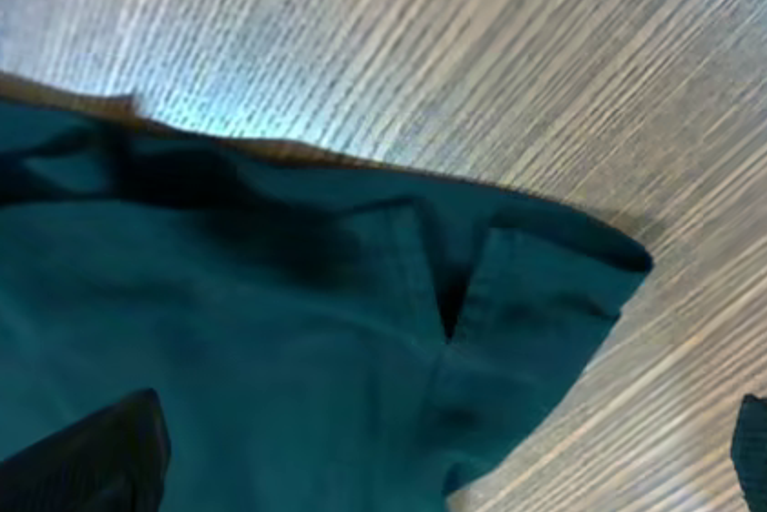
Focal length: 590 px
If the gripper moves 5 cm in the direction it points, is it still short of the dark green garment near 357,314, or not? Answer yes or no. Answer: yes
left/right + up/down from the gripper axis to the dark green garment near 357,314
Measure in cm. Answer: left by 3.6 cm, then down by 4.4 cm
